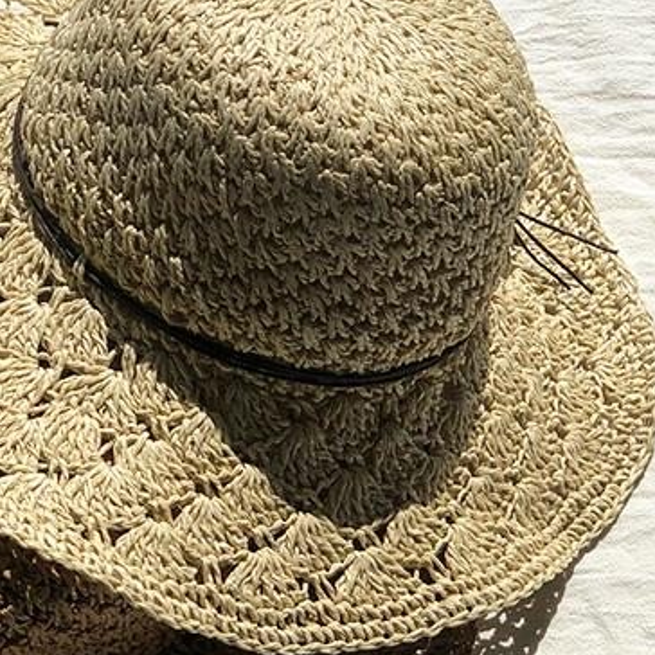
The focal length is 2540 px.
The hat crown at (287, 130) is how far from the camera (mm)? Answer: ~851 mm
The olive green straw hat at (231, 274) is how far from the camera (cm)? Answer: ~88.2 cm
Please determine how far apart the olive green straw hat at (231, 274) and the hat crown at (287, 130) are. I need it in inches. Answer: ~2.3 in
